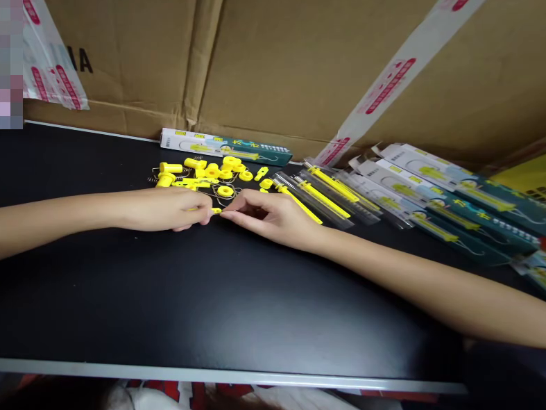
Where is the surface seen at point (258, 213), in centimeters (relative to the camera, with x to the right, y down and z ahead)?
(-1.9, 1.4, 30.3)

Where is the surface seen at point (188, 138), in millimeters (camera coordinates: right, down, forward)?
(-133, -142, 346)

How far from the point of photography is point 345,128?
16.63 inches

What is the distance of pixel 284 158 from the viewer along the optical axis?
421mm

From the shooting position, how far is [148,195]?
0.18 meters

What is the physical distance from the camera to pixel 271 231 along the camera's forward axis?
262mm

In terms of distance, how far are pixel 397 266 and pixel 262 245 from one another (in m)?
0.13

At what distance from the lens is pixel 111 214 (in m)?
0.15

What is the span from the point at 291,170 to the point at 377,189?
0.447 ft

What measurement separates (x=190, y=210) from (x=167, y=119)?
23.7 centimetres

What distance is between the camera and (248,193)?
0.818ft

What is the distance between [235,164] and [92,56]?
0.858 ft

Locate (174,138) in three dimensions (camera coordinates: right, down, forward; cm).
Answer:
(-15.4, -14.2, 33.5)

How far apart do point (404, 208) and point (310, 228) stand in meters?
0.23

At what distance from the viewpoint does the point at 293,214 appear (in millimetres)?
261

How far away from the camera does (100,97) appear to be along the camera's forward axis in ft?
0.89

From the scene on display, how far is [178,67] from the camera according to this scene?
275 millimetres
